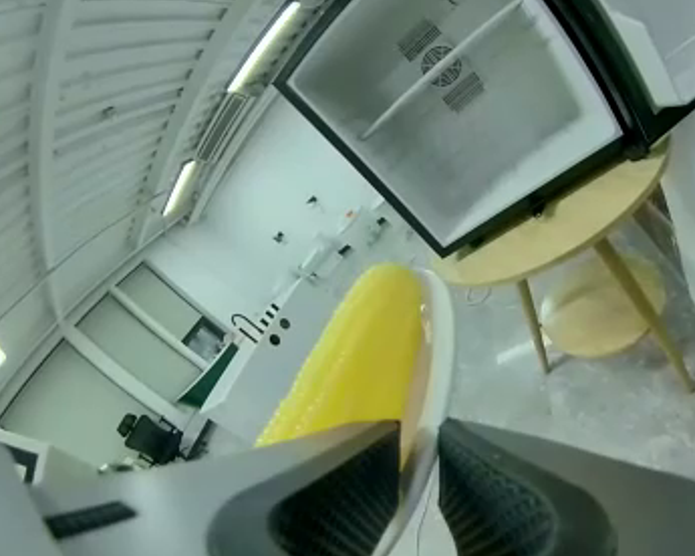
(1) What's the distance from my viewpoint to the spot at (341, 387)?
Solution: 12 centimetres
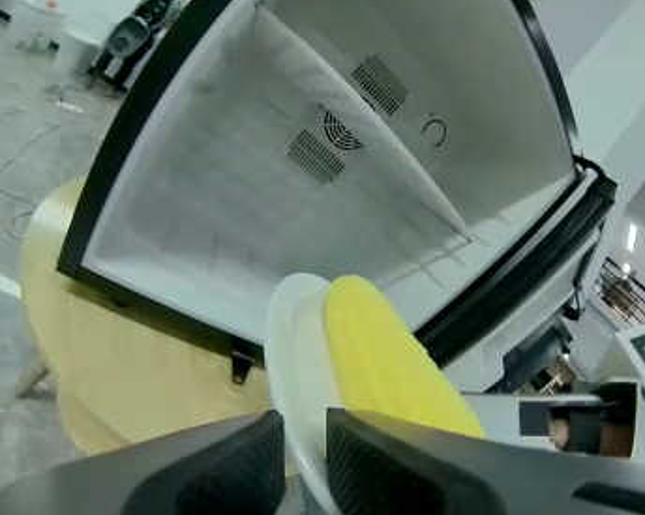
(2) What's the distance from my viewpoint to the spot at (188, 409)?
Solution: 23 centimetres
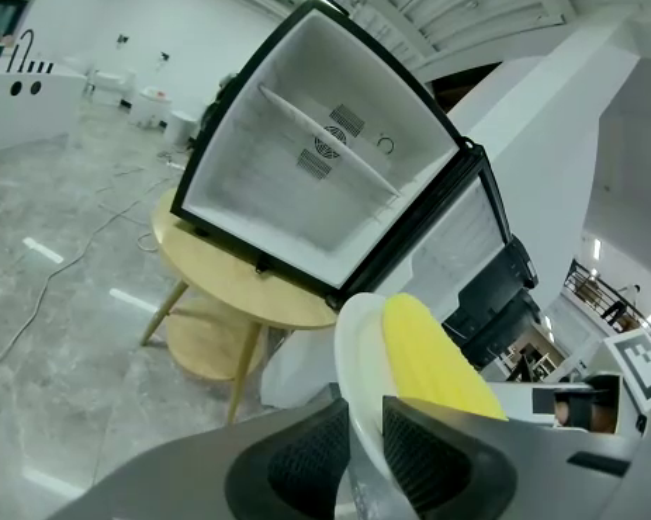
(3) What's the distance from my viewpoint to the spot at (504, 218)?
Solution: 47 centimetres
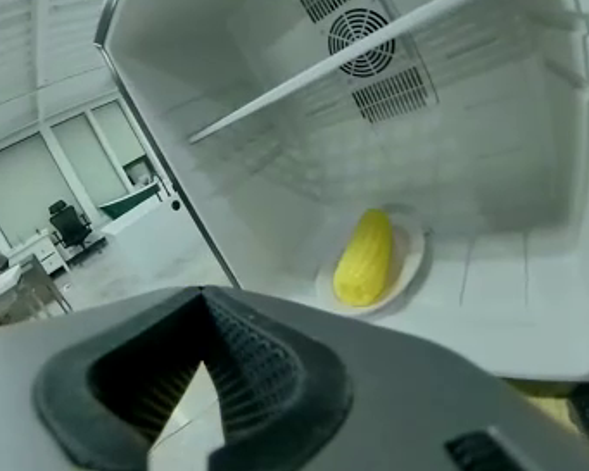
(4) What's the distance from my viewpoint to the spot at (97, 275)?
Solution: 282 centimetres
